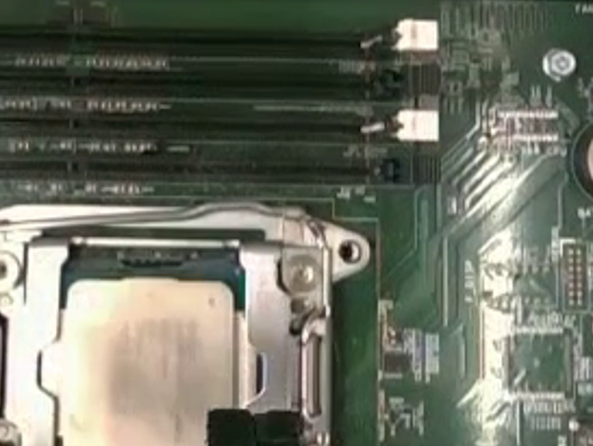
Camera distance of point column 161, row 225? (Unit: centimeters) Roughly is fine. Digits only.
20
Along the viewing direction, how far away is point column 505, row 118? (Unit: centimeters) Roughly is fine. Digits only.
22
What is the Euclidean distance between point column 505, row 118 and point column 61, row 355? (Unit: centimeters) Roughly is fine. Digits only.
12
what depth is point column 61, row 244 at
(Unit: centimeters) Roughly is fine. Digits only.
20
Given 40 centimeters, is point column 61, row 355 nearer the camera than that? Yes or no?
Yes
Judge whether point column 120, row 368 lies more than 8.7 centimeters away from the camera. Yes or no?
Yes
